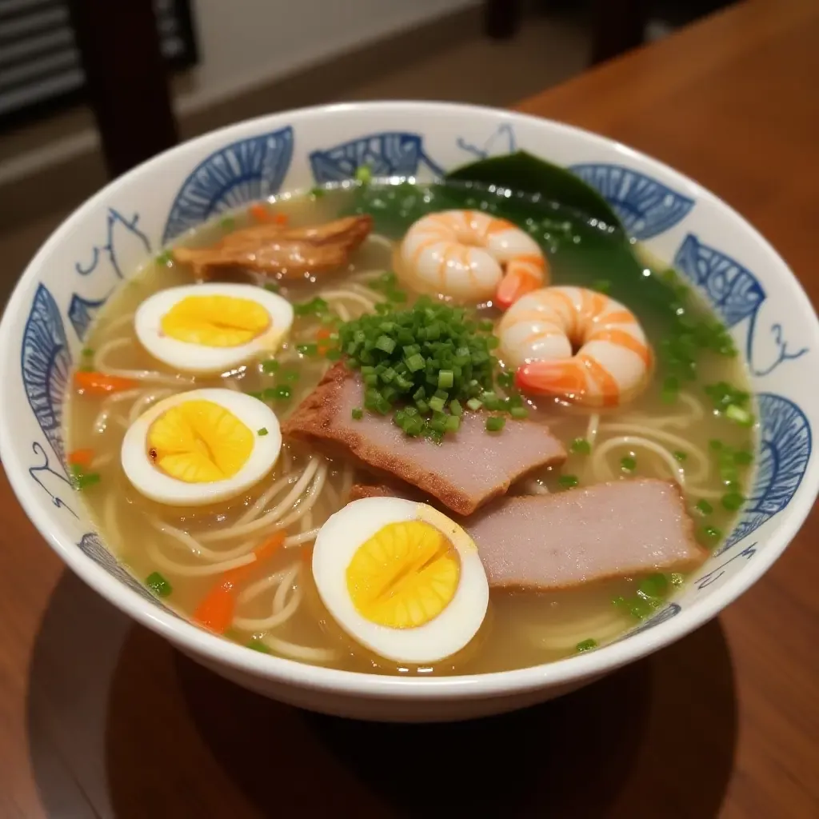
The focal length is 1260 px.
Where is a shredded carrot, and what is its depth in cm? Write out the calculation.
Position in the image: (227, 587)
Edge pixels: (202, 625), (278, 532)
Apparent span = √((278 − 202)² + (625 − 532)²) = 120 px
Physical span ≈ 3.1 cm
Depth = focal length × physical span / apparent span = 1260 × 3.1 / 120 = 32.5 cm
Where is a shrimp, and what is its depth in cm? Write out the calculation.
Position in the image: (576, 346)
Edge pixels: (501, 323), (649, 371)
Apparent span = √((649 − 501)² + (371 − 323)²) = 156 px
Physical span ≈ 4.7 cm
Depth = focal length × physical span / apparent span = 1260 × 4.7 / 156 = 38.0 cm
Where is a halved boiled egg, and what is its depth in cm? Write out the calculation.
Position in the image: (401, 579)
Edge pixels: (325, 523), (475, 633)
Apparent span = √((475 − 325)² + (633 − 523)²) = 186 px
Physical span ≈ 4.6 cm
Depth = focal length × physical span / apparent span = 1260 × 4.6 / 186 = 31.2 cm
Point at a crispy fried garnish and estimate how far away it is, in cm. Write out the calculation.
Position in the image: (281, 248)
Edge pixels: (174, 260), (366, 237)
Apparent span = √((366 − 174)² + (260 − 237)²) = 193 px
Physical span ≈ 6.3 cm
Depth = focal length × physical span / apparent span = 1260 × 6.3 / 193 = 41.1 cm
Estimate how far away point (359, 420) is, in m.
0.344
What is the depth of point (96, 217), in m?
0.370
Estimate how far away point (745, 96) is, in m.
0.523
